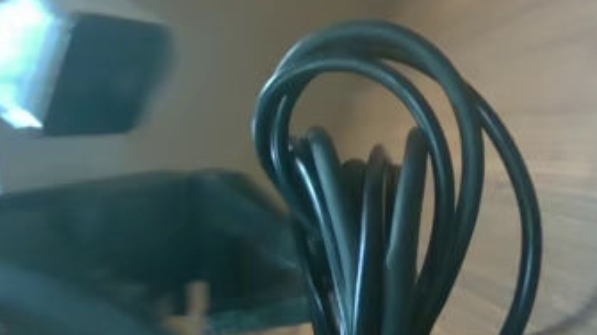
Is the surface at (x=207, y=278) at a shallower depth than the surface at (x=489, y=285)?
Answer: yep
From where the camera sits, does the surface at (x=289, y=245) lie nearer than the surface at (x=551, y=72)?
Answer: yep
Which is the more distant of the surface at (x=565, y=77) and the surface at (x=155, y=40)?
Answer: Probably the surface at (x=565, y=77).
